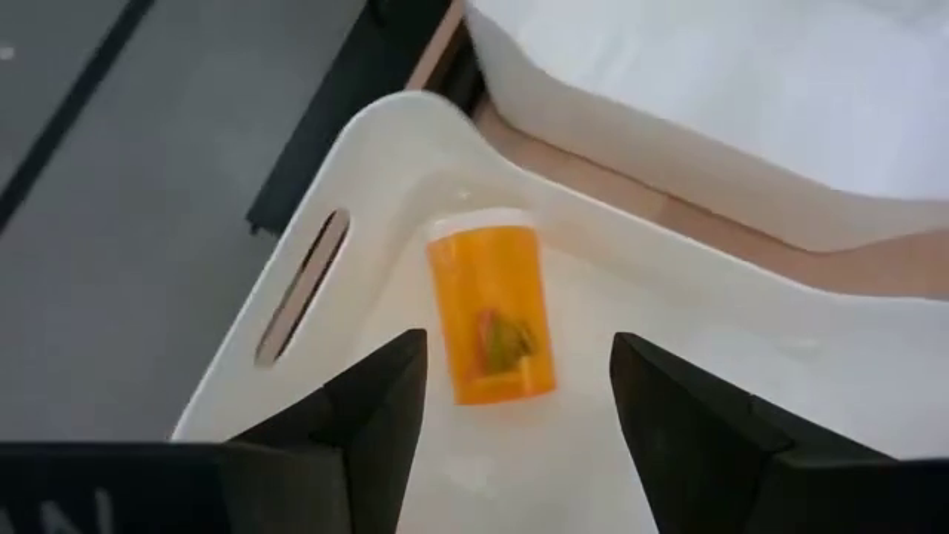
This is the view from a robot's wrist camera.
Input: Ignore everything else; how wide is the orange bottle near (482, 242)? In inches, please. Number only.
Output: 1.4
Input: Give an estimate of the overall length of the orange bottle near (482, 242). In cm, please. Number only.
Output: 6.5
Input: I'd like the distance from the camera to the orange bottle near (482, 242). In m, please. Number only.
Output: 0.166
